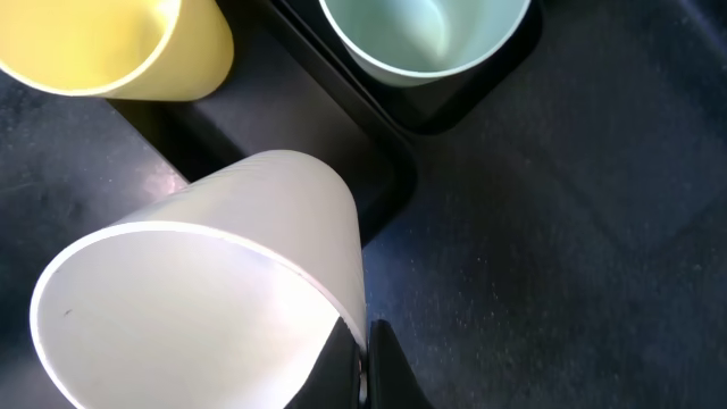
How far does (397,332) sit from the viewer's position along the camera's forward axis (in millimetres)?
236

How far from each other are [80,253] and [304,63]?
160 mm

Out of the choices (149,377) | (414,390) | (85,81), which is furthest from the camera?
(85,81)

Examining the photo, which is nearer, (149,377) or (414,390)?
(414,390)

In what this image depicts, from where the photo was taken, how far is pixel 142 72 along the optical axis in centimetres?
12.4

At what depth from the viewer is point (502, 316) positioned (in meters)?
0.235

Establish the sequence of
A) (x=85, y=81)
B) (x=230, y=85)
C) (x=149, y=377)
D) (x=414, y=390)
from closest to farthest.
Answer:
(x=414, y=390) < (x=149, y=377) < (x=85, y=81) < (x=230, y=85)

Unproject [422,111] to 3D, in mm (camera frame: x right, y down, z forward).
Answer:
(34, -55, 213)

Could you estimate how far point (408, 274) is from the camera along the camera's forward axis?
0.230 meters

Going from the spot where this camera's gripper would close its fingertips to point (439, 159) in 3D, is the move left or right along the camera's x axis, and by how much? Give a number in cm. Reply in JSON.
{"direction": "right", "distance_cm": 4.5}

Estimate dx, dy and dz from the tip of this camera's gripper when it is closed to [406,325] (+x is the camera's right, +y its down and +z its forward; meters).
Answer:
(0.028, 0.040, 0.138)

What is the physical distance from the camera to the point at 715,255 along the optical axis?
22.6 centimetres

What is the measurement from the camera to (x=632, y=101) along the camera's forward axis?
210 mm

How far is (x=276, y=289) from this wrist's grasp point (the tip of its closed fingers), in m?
0.046

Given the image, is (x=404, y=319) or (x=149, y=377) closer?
(x=149, y=377)

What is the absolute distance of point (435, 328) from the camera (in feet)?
0.775

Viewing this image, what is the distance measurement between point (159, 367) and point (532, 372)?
22.7 cm

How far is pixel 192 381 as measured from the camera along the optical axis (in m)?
0.105

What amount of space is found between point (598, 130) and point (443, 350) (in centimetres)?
16.2

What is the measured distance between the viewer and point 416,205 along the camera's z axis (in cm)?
22.2

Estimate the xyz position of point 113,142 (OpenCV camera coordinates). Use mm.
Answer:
(-145, -38, 216)

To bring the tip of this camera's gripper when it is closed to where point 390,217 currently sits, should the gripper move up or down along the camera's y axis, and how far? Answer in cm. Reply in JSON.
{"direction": "up", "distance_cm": 2.9}

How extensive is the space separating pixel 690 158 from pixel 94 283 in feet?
0.947

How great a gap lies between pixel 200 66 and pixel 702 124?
10.64 inches

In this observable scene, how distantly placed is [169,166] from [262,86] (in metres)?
0.072

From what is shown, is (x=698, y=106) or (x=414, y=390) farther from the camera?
(x=698, y=106)

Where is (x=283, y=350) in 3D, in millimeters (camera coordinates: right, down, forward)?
(-25, 45, 117)
